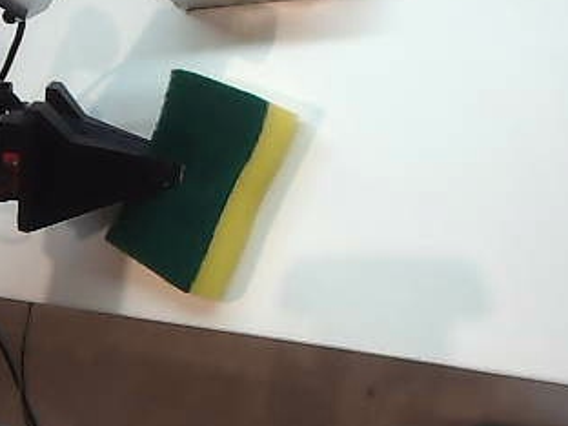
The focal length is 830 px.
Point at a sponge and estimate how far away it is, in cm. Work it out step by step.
Position in the image: (230, 139)
Endpoints: (164, 278), (238, 92)
Size in the image = sqrt((238 - 164)^2 + (278 - 92)^2) = 200 px
Actual size ≈ 10.2 cm
Distance = focal length * actual size / size in the image = 830 * 10.2 / 200 = 42.3 cm
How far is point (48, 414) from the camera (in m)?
1.667
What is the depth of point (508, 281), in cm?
33.9
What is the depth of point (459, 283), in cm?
35.2
